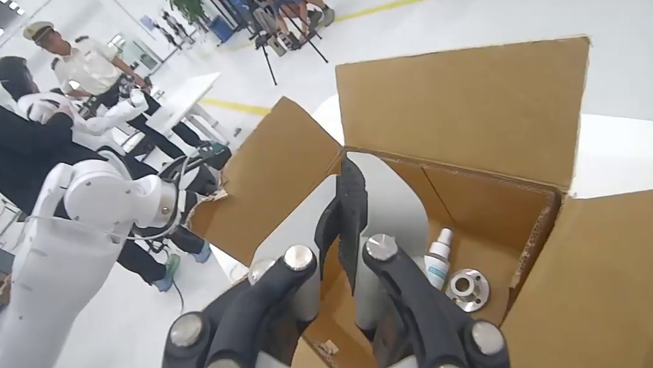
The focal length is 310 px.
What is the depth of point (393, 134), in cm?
37.4
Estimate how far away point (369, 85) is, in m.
0.383
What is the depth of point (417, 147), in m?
0.350
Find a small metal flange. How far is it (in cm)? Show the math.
Location: (468, 290)
Endpoints: (454, 274), (484, 304)
Size in the image = sqrt((484 - 454)^2 + (304 - 274)^2) = 42 px
Real size: about 5.1 cm
Depth = focal length * real size / size in the image = 310 * 5.1 / 42 = 37.6 cm
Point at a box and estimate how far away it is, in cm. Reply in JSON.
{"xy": [456, 108], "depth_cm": 29.5}
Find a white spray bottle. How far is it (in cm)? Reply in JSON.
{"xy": [439, 250], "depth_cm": 42.9}
